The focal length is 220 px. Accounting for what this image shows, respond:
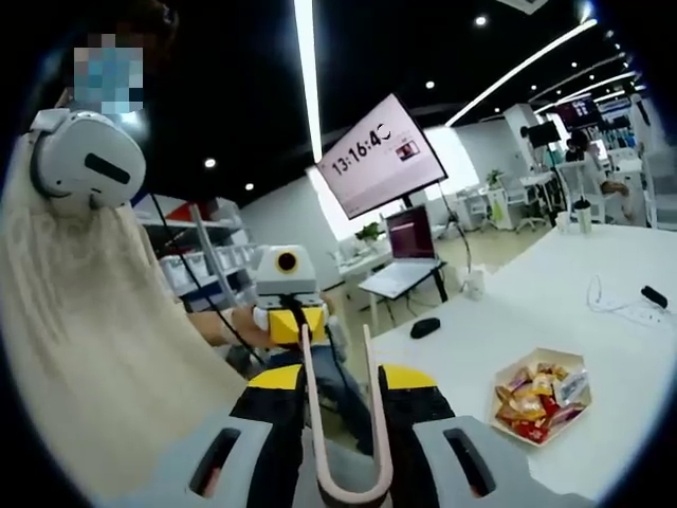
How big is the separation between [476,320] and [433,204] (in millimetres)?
4714

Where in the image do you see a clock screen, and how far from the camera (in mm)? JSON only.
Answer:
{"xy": [383, 153], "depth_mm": 766}

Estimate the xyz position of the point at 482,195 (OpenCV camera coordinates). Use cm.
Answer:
(270.7, -130.2, 356.4)

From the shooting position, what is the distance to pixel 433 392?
0.073 metres

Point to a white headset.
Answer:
(85, 159)

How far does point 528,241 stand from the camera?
2.381 m

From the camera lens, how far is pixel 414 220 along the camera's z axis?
90.4 centimetres

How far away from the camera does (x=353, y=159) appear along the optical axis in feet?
2.883

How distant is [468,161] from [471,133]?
827mm

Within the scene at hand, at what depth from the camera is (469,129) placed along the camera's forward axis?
428.5 centimetres

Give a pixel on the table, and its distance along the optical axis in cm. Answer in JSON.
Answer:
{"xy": [497, 318], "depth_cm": 50.5}

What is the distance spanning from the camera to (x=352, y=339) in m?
2.470

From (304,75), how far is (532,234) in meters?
3.641

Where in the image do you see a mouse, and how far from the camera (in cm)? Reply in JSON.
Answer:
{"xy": [425, 327], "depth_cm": 62.7}

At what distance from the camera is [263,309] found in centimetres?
22.3

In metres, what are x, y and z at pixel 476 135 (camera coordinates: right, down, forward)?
(3.423, -3.235, 4.284)

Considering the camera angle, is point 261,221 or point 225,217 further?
point 261,221

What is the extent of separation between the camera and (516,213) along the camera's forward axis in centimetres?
289.5

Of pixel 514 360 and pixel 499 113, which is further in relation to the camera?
pixel 499 113

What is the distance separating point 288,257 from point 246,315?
0.122 m

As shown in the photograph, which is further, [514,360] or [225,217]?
[225,217]

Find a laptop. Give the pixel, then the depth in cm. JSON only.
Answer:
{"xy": [402, 277], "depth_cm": 90.1}
